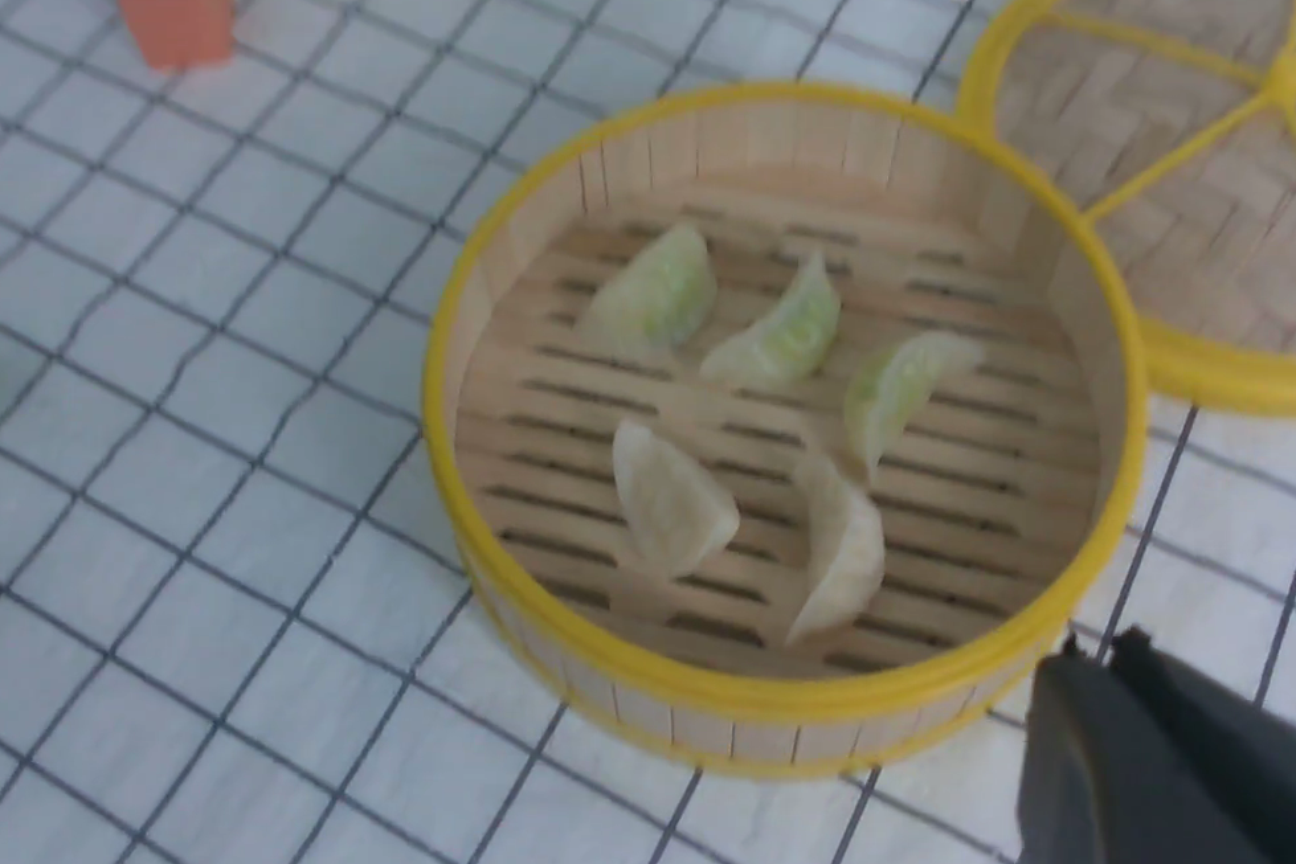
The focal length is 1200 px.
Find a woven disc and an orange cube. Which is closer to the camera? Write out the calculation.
Woven disc: pixel (1194, 158), depth ~ 43.2 cm
Orange cube: pixel (178, 12), depth ~ 52.6 cm
Depths: 43.2 < 52.6
Answer: woven disc
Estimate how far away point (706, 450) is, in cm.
39.9
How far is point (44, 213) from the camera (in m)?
0.54
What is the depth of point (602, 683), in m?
0.34
